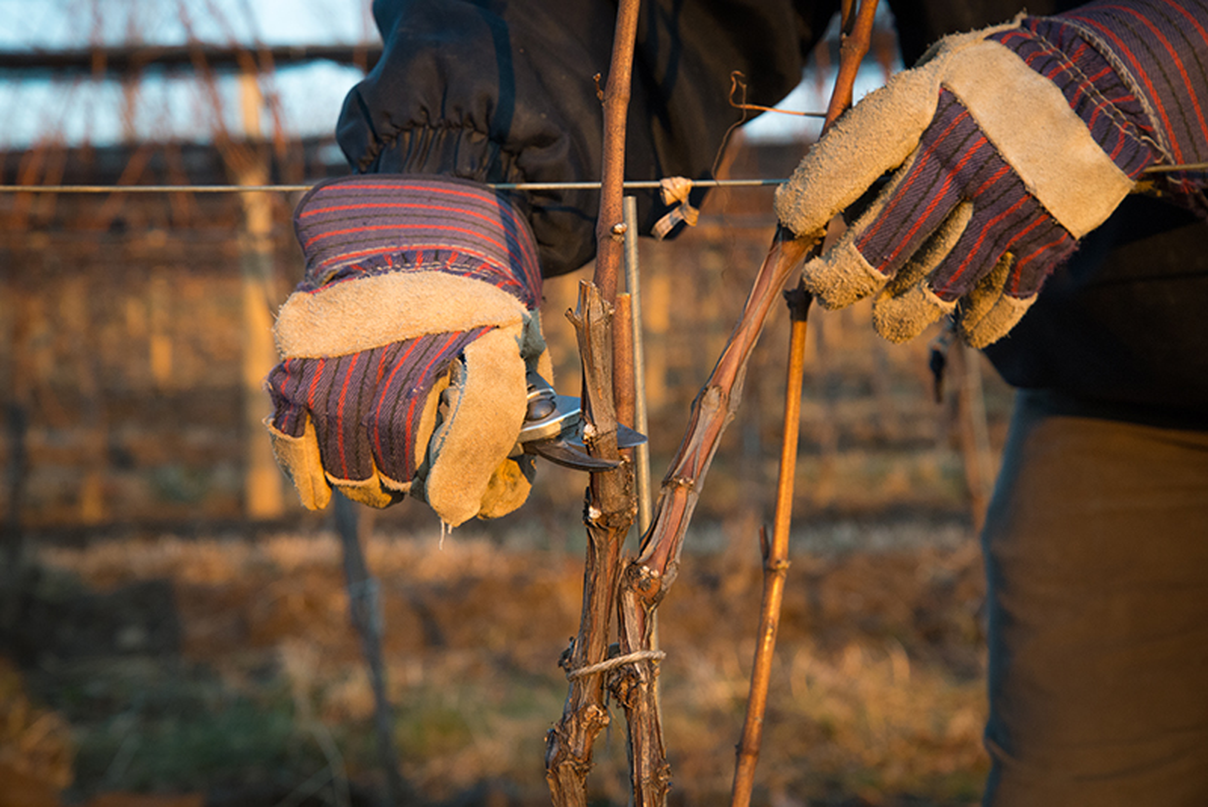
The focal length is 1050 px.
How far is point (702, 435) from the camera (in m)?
0.554
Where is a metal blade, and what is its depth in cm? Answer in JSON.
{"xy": [570, 455], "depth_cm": 51.0}
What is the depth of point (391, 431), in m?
0.532
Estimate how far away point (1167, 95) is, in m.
0.548
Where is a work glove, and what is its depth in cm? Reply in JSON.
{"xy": [408, 346], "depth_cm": 54.5}
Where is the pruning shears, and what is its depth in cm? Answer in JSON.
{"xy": [563, 429], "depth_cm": 53.6}
